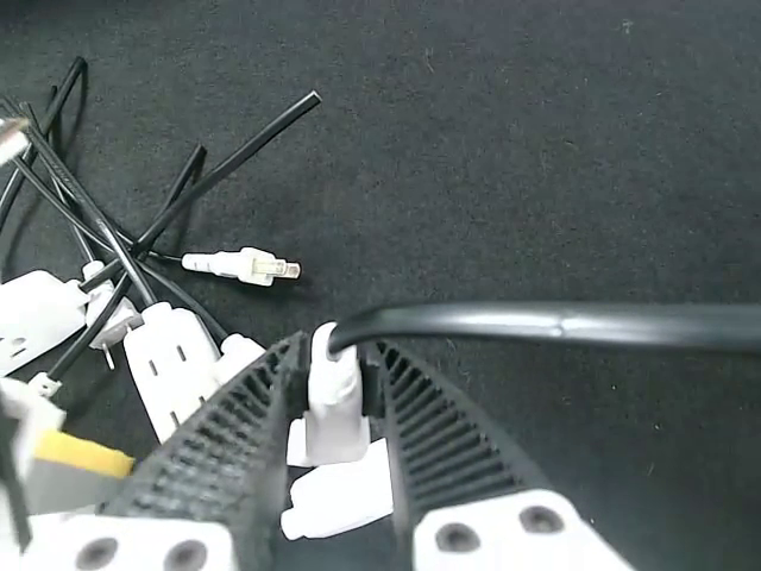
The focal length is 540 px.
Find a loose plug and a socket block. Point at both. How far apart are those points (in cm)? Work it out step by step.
Loose plug: at (244, 265), depth ≈ 22.2 cm
Socket block: at (180, 363), depth ≈ 20.4 cm
Difference in the image plane ≈ 4.2 cm
Depth difference = 22.2 - 20.4 = 1.8 cm
Straight-line distance = √(difference in the image plane² + depth difference²) = √(4.2² + 1.8²) = 4.6 cm
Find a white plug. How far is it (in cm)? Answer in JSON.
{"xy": [334, 411], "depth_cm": 11.7}
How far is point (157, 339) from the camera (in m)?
0.208
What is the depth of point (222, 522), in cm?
7.8
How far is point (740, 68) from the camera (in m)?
0.244
